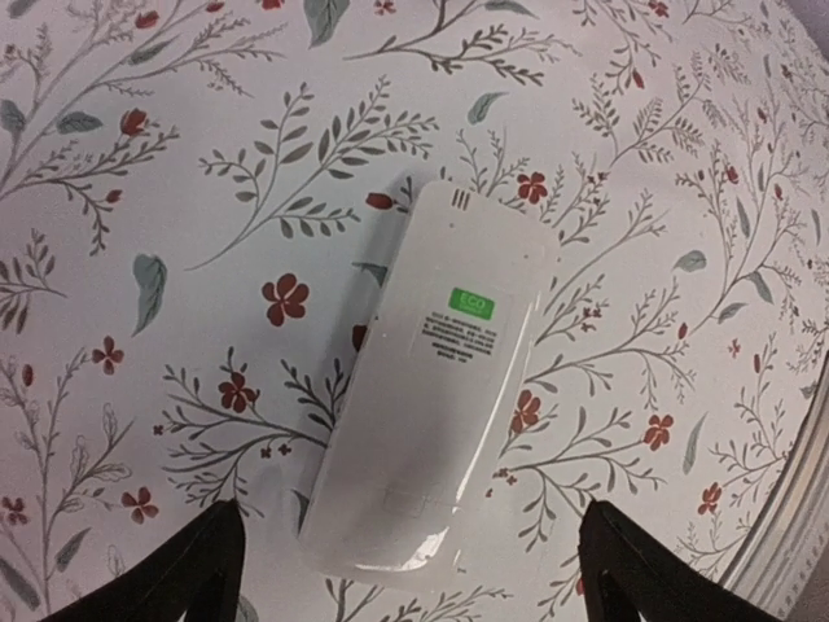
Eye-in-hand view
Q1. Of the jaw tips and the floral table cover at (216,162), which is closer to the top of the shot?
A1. the floral table cover at (216,162)

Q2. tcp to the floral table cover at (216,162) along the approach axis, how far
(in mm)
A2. 89

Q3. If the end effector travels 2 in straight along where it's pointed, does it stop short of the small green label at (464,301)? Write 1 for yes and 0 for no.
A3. 1

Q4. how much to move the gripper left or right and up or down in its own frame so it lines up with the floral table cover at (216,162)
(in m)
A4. left 0.070, up 0.073

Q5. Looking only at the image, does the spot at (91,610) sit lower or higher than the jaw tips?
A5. lower

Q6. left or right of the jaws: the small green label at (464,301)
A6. right

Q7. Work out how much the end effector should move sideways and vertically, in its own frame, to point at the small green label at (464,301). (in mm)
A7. right 17, up 28

